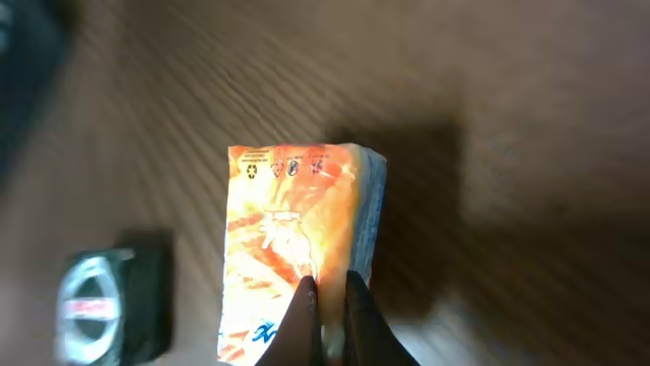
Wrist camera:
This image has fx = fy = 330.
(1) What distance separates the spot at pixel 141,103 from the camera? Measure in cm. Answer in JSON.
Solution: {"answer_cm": 23.2}
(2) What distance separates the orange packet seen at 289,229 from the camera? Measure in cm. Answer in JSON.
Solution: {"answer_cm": 10.3}
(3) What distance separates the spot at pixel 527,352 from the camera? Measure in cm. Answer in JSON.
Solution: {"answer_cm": 10.0}
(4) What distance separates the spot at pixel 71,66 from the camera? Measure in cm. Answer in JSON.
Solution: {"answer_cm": 30.4}
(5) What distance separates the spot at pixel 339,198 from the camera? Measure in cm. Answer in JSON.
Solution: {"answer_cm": 9.4}
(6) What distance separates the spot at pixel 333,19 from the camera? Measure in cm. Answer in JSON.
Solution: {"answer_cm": 15.6}
